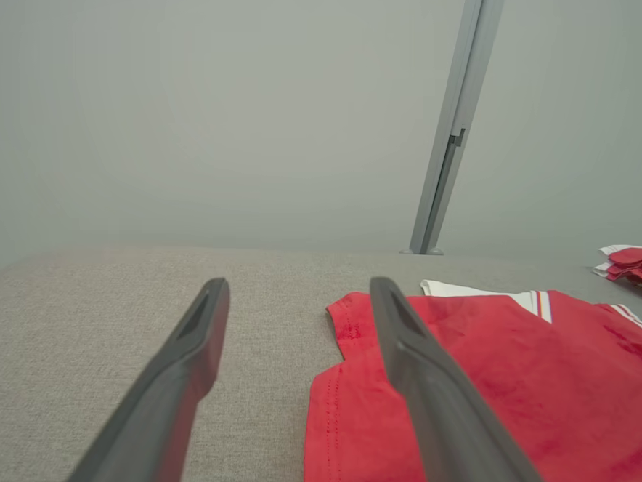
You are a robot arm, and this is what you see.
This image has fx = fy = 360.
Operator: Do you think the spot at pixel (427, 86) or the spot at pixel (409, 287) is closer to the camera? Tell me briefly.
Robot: I'd say the spot at pixel (409, 287).
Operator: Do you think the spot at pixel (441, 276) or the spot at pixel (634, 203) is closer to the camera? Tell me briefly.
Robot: I'd say the spot at pixel (441, 276).
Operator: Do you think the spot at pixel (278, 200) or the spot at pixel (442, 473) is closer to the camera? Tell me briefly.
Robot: I'd say the spot at pixel (442, 473).
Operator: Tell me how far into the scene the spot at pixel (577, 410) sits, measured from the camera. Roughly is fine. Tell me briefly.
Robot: Somewhere near 23 centimetres.
